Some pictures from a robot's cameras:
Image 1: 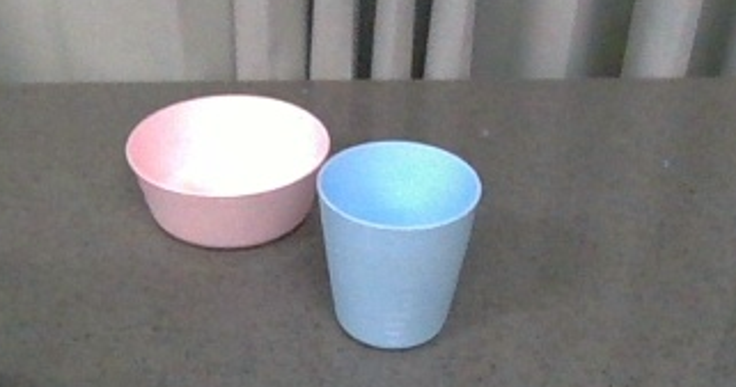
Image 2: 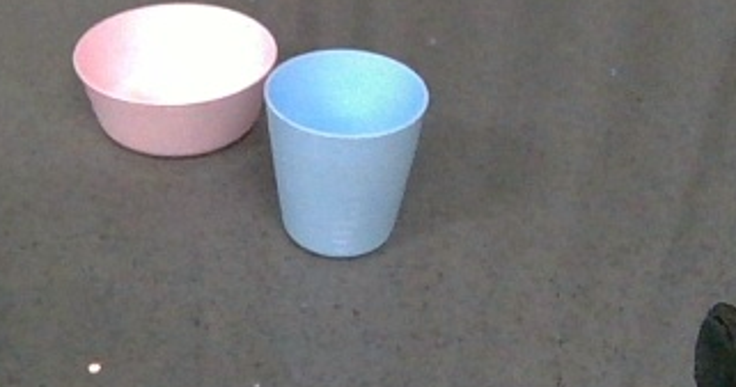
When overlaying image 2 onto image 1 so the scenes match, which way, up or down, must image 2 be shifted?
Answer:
Down.
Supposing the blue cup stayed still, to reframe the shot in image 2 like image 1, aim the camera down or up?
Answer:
Up.
